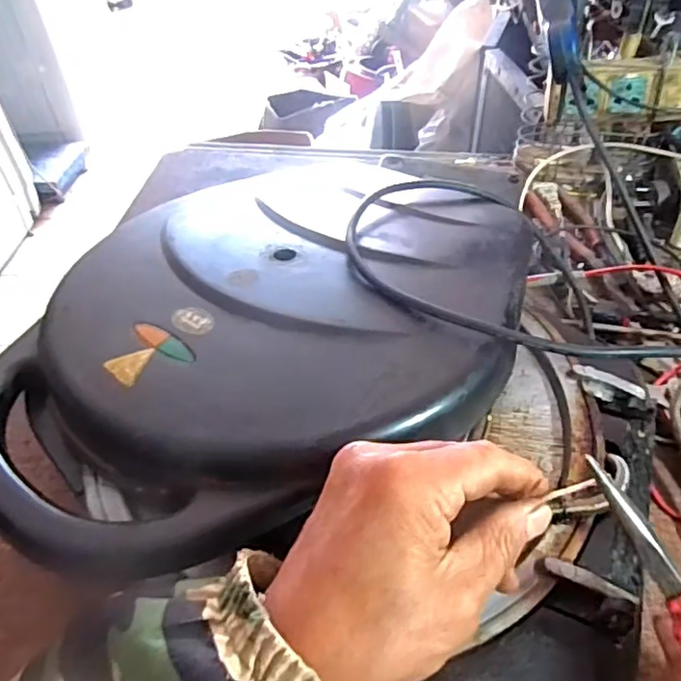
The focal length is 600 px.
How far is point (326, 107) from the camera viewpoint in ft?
7.499

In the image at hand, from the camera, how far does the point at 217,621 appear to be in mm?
241

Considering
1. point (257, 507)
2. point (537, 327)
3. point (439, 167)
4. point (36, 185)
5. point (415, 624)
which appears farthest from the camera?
point (36, 185)

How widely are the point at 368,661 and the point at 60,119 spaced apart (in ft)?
8.464

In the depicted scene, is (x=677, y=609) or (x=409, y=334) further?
(x=409, y=334)

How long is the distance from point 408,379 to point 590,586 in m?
0.133

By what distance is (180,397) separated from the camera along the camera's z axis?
32.4 centimetres

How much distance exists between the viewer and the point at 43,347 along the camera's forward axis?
1.232 ft

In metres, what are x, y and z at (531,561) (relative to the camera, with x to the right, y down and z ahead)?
(0.098, 0.112, 0.310)

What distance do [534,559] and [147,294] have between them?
27.3 cm

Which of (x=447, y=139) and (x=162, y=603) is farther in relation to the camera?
(x=447, y=139)

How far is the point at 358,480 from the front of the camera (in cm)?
24.3

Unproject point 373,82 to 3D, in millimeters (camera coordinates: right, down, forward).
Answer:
(139, -1094, 2445)

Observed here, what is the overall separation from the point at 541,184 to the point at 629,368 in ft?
0.981

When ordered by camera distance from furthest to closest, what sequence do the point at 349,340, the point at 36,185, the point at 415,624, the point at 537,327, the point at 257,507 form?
the point at 36,185
the point at 537,327
the point at 349,340
the point at 257,507
the point at 415,624

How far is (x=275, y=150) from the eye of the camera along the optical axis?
740mm

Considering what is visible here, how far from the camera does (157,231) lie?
45.0 centimetres

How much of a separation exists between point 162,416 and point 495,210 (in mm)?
302

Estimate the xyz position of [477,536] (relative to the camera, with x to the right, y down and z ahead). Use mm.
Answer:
(57, 80, 251)

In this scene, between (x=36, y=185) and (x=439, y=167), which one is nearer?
(x=439, y=167)

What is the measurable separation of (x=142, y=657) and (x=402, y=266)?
10.00 inches

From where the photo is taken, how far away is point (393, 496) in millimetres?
229

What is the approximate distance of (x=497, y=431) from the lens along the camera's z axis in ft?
1.231
